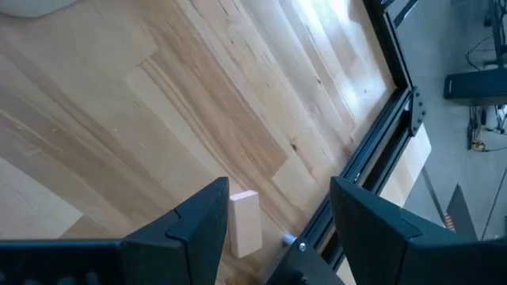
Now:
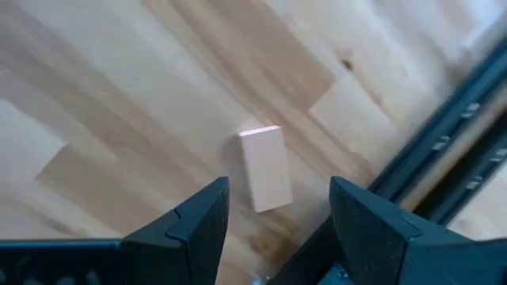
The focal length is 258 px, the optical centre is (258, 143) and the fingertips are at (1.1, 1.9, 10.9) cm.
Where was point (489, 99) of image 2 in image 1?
[365, 168]
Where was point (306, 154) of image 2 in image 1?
[269, 210]
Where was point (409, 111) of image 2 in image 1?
[326, 176]
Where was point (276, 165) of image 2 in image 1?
[255, 221]
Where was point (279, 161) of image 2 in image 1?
[257, 218]
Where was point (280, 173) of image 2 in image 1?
[257, 226]
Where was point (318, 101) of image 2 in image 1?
[277, 172]
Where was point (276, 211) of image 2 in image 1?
[249, 256]
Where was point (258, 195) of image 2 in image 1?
[242, 244]
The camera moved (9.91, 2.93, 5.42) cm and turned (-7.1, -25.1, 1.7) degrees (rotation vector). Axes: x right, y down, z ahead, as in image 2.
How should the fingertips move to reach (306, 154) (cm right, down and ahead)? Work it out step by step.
Match in image 1: (269, 210)
Lens distortion: small
Without the rotation = (269, 210) rotated by (7.1, 25.1, -1.7) degrees = (393, 180)
Shift in x = 393 − 306 = 87 px
Pixels from centre = 393 − 258 = 135 px
Depth = (focal length × move right − pixels from centre × move ahead) ÷ shift = (258 × 9.91 − 135 × 5.42) ÷ 87 = (2556.78 − 731.7) ÷ 87 = 1825.08 ÷ 87 = 21.0 cm
Right of the camera = (x − centre x) × depth ÷ focal length = (306 − 258) × 21.0 ÷ 258 = 3.9 cm
Down from the camera = (y − centre y) × depth ÷ focal length = (154 − 143) × 21.0 ÷ 258 = 0.9 cm
Offset = (right, down, depth) − fingertips = (3.9, 0.9, 21.0) − (1.1, 1.9, 10.9) = (2.8, -1.0, 10.1) cm
If I closed now, would that point be between the fingertips? no
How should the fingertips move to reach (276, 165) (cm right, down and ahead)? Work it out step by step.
Match in image 1: (255, 221)
Lens distortion: small
Without the rotation = (255, 221) rotated by (7.1, 25.1, -1.7) degrees = (376, 191)
Shift in x = 376 − 276 = 100 px
Pixels from centre = 376 − 258 = 118 px
Depth = (focal length × move right − pixels from centre × move ahead) ÷ shift = (258 × 9.91 − 118 × 5.42) ÷ 100 = (2556.78 − 639.56) ÷ 100 = 1917.22 ÷ 100 = 19.2 cm
Right of the camera = (x − centre x) × depth ÷ focal length = (276 − 258) × 19.2 ÷ 258 = 1.3 cm
Down from the camera = (y − centre y) × depth ÷ focal length = (165 − 143) × 19.2 ÷ 258 = 1.6 cm
Offset = (right, down, depth) − fingertips = (1.3, 1.6, 19.2) − (1.1, 1.9, 10.9) = (0.2, -0.3, 8.3) cm
If I closed now, would that point be between the fingertips? no
